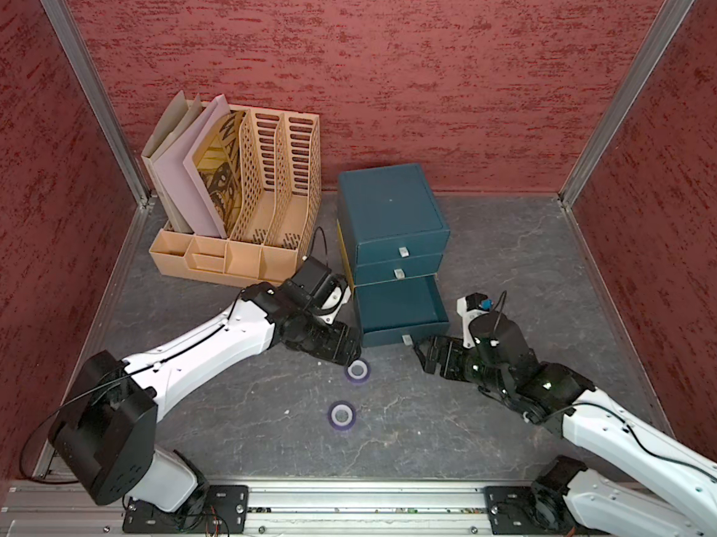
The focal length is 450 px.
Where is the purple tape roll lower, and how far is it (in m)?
(341, 415), 0.857 m
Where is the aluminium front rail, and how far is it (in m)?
(293, 528), 0.748 m
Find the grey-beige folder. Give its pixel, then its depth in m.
(178, 119), 0.947 m
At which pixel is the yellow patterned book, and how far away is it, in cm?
(220, 158), 99.1 cm
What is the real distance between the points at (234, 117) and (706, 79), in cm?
92.9
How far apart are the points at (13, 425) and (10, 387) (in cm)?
7.0
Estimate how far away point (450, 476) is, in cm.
79.7
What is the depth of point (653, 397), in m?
0.94
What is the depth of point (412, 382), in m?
0.90
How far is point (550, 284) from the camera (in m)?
1.06
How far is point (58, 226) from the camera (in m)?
0.90
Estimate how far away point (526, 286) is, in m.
1.05
